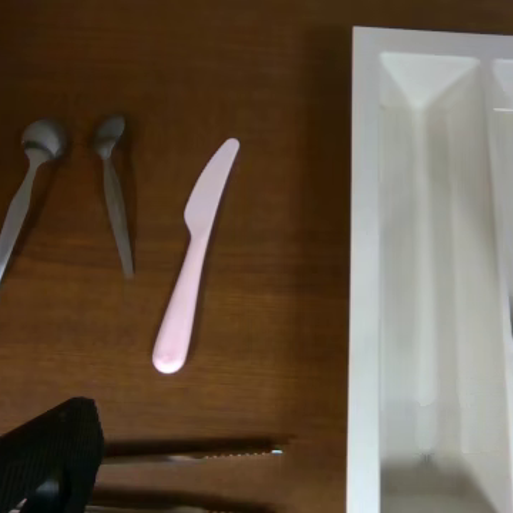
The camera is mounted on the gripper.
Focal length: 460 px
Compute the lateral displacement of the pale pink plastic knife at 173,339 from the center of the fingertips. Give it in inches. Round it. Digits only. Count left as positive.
4
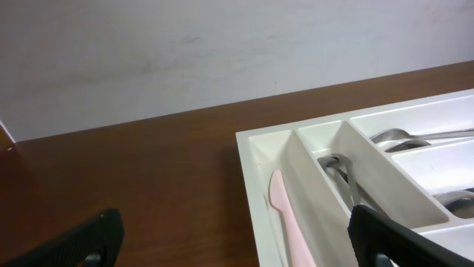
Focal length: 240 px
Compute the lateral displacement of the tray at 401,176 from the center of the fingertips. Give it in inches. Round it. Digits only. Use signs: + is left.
-7
